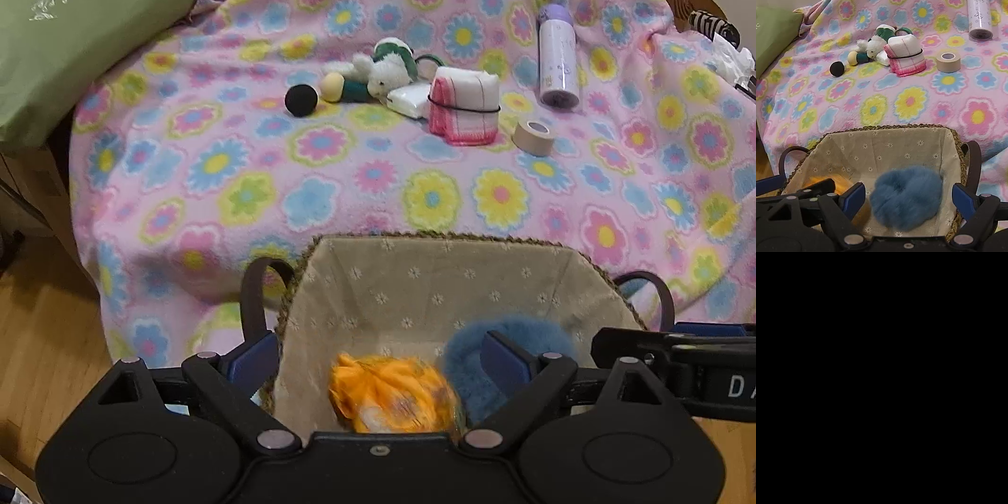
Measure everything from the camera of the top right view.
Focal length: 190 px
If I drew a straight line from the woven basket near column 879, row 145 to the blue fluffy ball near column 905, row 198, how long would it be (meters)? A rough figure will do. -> I'd say 0.10 m.
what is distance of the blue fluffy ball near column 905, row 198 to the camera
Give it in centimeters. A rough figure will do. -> It's roughly 24 cm from the lens.
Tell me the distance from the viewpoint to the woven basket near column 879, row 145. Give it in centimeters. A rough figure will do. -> Estimated at 31 cm.
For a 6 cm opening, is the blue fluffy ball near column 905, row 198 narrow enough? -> no
